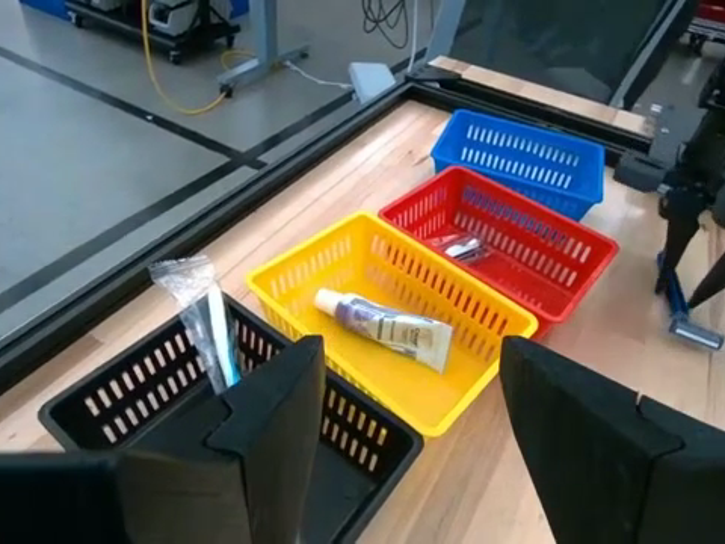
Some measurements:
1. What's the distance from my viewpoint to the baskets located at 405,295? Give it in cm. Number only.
36.4
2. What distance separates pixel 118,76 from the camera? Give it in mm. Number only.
2543
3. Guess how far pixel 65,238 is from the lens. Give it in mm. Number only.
1612
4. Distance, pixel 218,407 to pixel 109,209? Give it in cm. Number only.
190.4
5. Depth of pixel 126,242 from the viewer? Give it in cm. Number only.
162.5
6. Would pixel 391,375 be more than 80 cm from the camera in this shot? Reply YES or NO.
NO.
